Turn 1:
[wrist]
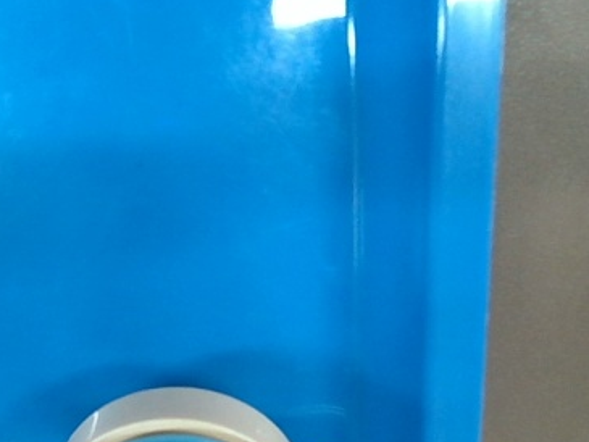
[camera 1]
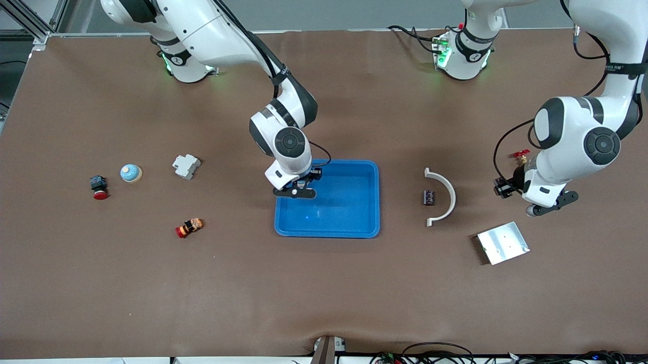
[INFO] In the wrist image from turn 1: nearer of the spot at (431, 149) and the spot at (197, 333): the spot at (431, 149)
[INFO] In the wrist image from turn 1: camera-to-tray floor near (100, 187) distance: 15.8 cm
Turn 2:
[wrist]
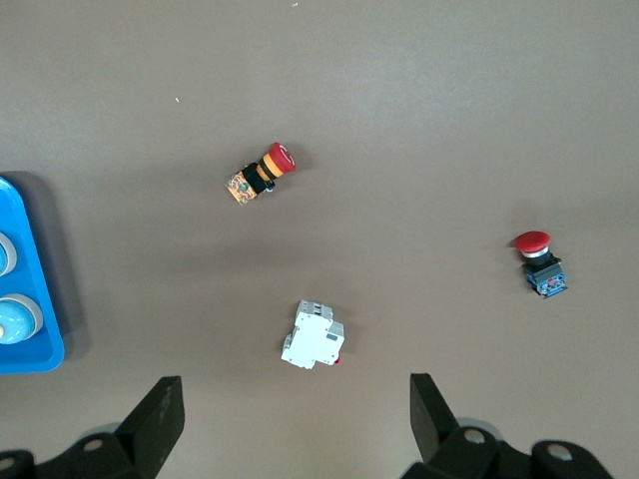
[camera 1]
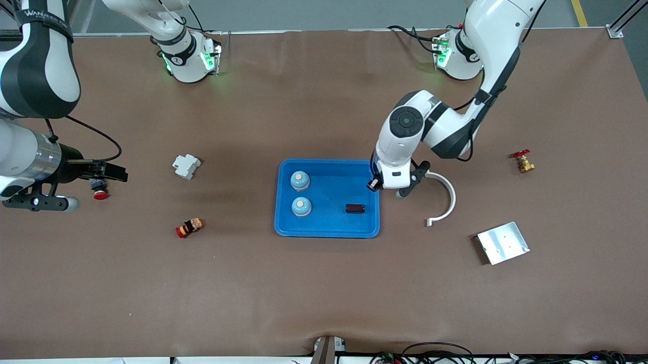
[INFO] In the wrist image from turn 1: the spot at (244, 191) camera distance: 16.3 cm
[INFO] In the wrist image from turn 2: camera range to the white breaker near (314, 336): 48.6 cm
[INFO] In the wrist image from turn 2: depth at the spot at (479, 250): 48.5 cm
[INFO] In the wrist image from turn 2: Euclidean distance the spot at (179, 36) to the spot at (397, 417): 57.0 cm
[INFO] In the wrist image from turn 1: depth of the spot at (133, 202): 16.0 cm
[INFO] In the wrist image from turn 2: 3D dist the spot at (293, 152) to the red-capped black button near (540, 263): 32.4 cm
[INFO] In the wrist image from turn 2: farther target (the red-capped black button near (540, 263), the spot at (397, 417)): the spot at (397, 417)
